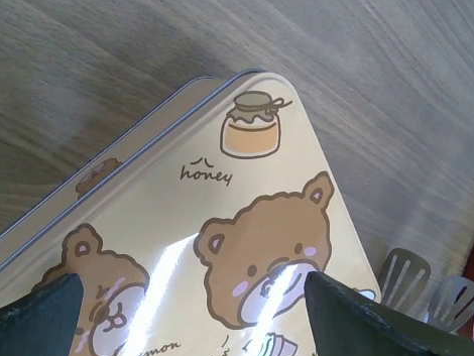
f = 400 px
end effector lateral offset to the lid at pixel column 194, row 250 = 0.1 cm right.
the lid at pixel column 194, row 250 forward separation from the jaw tips along the tool axis = 2.3 cm.
